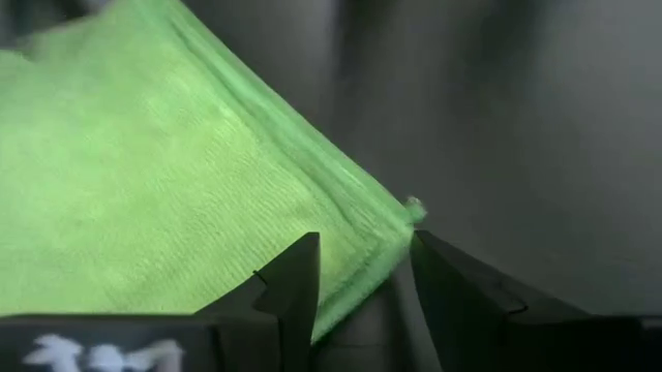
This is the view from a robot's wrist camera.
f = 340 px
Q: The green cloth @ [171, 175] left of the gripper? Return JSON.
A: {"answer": true}
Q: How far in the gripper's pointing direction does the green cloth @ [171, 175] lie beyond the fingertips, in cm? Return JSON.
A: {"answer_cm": 4.8}
